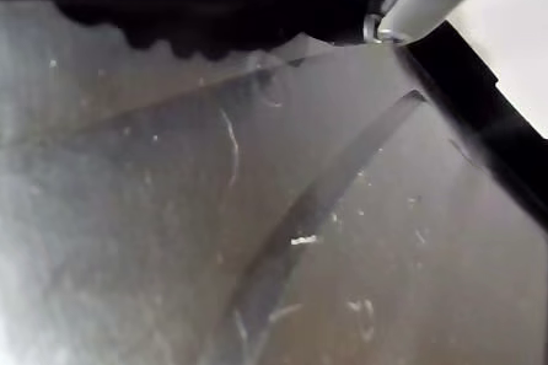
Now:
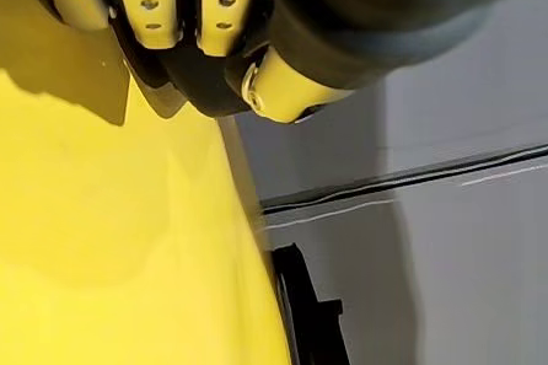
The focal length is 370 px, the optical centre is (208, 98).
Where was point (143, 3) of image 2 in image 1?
moved
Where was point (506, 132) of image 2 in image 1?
out of view
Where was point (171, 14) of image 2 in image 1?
moved
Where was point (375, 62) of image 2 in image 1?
on the gripper
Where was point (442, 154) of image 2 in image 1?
out of view
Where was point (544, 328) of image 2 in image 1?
out of view
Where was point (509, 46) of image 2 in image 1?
out of view
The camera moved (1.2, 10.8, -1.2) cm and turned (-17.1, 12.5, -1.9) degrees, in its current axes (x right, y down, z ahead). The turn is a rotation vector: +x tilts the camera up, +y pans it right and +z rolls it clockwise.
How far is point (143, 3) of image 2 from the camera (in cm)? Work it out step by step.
In image 1: it moved, so can't triangulate
Depth ≈ 8.7 cm
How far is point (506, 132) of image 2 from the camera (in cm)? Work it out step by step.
In image 1: out of view, so can't triangulate
Depth ≈ 69.8 cm
